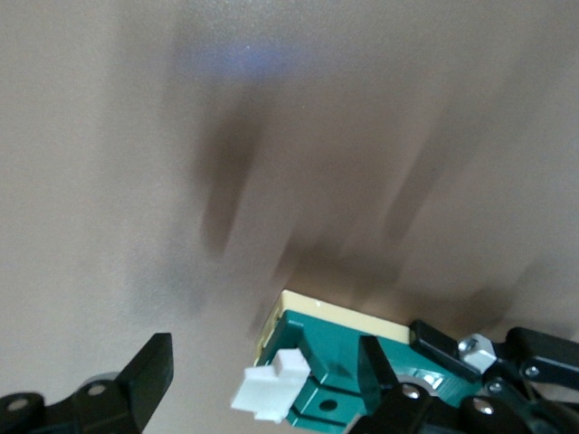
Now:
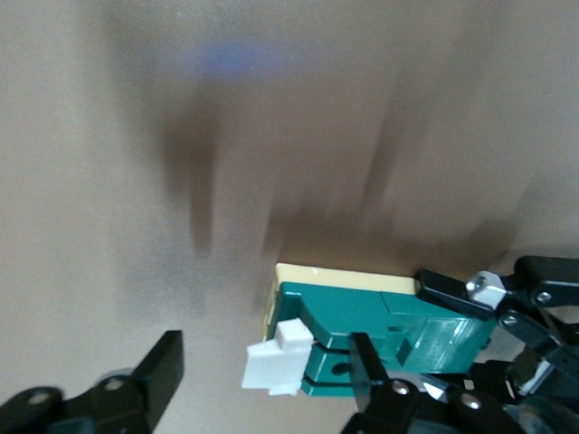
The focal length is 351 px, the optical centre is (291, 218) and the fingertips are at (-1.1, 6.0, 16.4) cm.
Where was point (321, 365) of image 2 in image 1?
[311, 399]
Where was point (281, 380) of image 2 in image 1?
[269, 407]
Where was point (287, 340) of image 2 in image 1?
[284, 369]
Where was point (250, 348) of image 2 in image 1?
[247, 370]
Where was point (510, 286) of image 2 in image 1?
[501, 354]
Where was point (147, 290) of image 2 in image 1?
[152, 291]
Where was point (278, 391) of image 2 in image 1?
[263, 417]
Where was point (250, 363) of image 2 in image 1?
[245, 384]
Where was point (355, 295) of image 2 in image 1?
[352, 334]
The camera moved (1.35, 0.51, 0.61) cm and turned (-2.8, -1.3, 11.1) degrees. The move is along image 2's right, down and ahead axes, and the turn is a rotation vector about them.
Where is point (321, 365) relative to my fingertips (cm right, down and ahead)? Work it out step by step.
Match in image 1: (311, 399)
Lens distortion: small
Without the rotation = (311, 399) rotated by (2.8, 1.3, -11.1) degrees = (351, 371)
Parallax in x = 351 - 321 = 30 px
Pixels from centre = 351 - 291 = 60 px
Depth = (focal length * move right - pixels from centre * move ahead) / parallax = (351 * 1.35 - 60 * 0.61) / 30 = (473.85 - 36.6) / 30 = 437.25 / 30 = 14.6 cm
Right of the camera = (x - centre x) * depth / focal length = (321 - 291) * 14.6 / 351 = 1.2 cm
Down from the camera = (y - centre y) * depth / focal length = (365 - 218) * 14.6 / 351 = 6.1 cm
Offset = (right, down, depth) - fingertips = (1.2, 6.1, 14.6) - (-1.1, 6.0, 16.4) = (2.3, 0.1, -1.8) cm
If I closed now, would that point be between the fingertips? maybe
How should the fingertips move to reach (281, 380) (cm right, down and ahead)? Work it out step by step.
Match in image 1: (269, 407)
Lens distortion: small
Without the rotation = (269, 407) rotated by (2.8, 1.3, -11.1) degrees = (312, 385)
Parallax in x = 312 - 281 = 31 px
Pixels from centre = 312 - 291 = 21 px
Depth = (focal length * move right - pixels from centre * move ahead) / parallax = (351 * 1.35 - 21 * 0.61) / 31 = (473.85 - 12.81) / 31 = 461.04 / 31 = 14.9 cm
Right of the camera = (x - centre x) * depth / focal length = (281 - 291) * 14.9 / 351 = -0.4 cm
Down from the camera = (y - centre y) * depth / focal length = (380 - 218) * 14.9 / 351 = 6.9 cm
Offset = (right, down, depth) - fingertips = (-0.4, 6.9, 14.9) - (-1.1, 6.0, 16.4) = (0.7, 0.9, -1.5) cm
If I closed now, would that point be between the fingertips? yes
